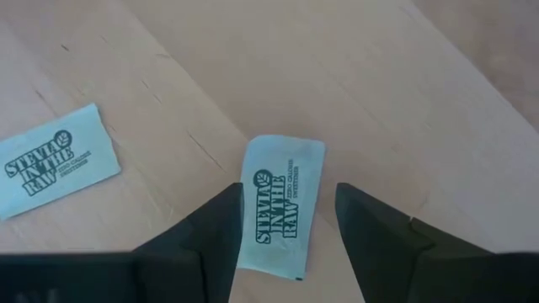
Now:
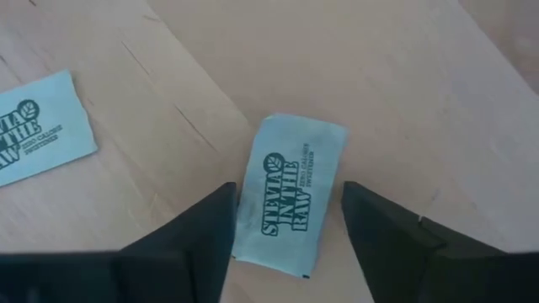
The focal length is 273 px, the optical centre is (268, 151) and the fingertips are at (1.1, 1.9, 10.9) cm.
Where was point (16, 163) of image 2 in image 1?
[53, 185]
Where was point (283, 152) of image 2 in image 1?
[270, 168]
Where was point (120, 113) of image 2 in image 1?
[138, 139]
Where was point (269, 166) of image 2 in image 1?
[259, 181]
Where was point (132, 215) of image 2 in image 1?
[151, 226]
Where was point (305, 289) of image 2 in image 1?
[299, 291]
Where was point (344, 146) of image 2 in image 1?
[324, 161]
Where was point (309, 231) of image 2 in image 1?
[299, 237]
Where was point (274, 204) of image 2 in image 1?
[266, 215]
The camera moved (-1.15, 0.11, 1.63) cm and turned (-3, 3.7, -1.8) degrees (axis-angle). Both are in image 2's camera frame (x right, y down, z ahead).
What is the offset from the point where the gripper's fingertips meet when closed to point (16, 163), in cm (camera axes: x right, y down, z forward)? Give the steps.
Same point in image 1: (53, 185)
Lens distortion: small
Corrected for the turn = (53, 185) rotated by (3, -3.7, 1.8) degrees = (23, 165)
Parallax in x = 23 − 16 = 7 px, too small to triangulate
Estimated depth ≈ 10.7 cm
Right of the camera = (x − centre x) × depth / focal length = (16 − 268) × 10.7 / 273 = -9.9 cm
Down from the camera = (y − centre y) × depth / focal length = (163 − 151) × 10.7 / 273 = 0.5 cm
From the fingertips = (right, down, depth) − fingertips = (-9.9, 0.5, 10.7) − (1.1, 1.9, 10.9) = (-11.0, -1.4, -0.2) cm
If I closed now, would that point be between the fingertips? no
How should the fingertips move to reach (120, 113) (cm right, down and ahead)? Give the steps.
Same point in image 1: (138, 139)
Lens distortion: small
Corrected for the turn = (138, 139) rotated by (3, -3.7, 1.8) degrees = (116, 119)
Parallax in y = 119 − 113 = 6 px, too small to triangulate
Estimated depth ≈ 10.6 cm
Right of the camera = (x − centre x) × depth / focal length = (120 − 268) × 10.6 / 273 = -5.7 cm
Down from the camera = (y − centre y) × depth / focal length = (113 − 151) × 10.6 / 273 = -1.5 cm
From the fingertips = (right, down, depth) − fingertips = (-5.7, -1.5, 10.6) − (1.1, 1.9, 10.9) = (-6.8, -3.4, -0.3) cm
If I closed now, would that point be between the fingertips? no
